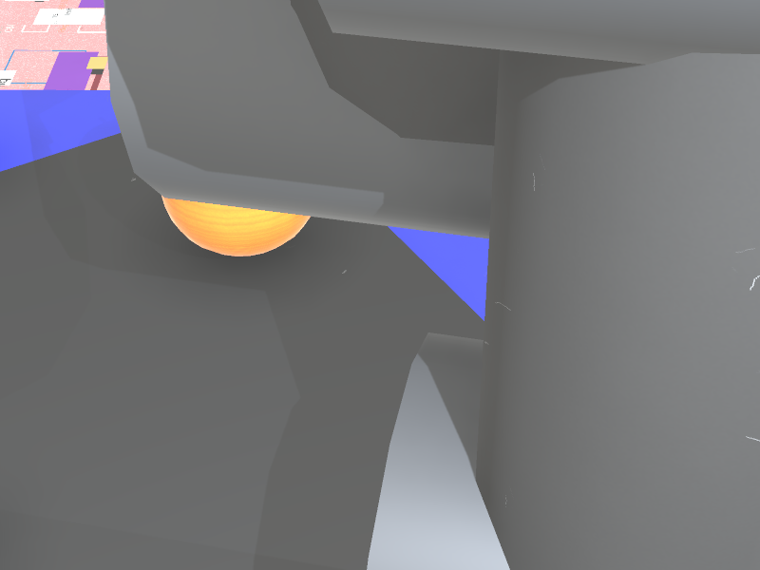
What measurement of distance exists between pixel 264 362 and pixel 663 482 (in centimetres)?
39.1

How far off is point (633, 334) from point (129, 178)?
1.784 ft

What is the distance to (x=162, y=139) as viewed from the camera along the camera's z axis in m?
0.286

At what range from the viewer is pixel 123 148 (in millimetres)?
713

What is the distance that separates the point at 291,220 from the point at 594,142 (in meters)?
0.447

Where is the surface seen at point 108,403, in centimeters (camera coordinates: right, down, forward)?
(-12.3, 5.4, 55.9)

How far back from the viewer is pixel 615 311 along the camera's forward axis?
18.1cm

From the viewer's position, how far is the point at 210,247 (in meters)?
0.614

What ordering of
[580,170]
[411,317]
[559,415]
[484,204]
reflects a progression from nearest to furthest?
[580,170] → [559,415] → [484,204] → [411,317]

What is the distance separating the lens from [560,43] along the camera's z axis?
150mm

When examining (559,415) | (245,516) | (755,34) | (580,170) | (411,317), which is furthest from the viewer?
(411,317)

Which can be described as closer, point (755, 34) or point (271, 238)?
point (755, 34)

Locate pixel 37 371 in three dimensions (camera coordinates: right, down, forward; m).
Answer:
(-0.160, 0.040, 0.575)

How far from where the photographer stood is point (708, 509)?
202mm

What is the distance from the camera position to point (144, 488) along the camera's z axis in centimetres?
52.1

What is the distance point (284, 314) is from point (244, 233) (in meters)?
0.044

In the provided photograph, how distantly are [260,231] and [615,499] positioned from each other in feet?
1.343

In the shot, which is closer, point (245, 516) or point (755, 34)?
point (755, 34)

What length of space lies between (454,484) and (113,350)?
0.359 m

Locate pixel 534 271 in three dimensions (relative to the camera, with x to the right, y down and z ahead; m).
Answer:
(0.024, -0.002, 0.192)

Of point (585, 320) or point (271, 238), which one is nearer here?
point (585, 320)

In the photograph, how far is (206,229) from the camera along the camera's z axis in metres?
0.600

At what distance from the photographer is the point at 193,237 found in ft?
2.008
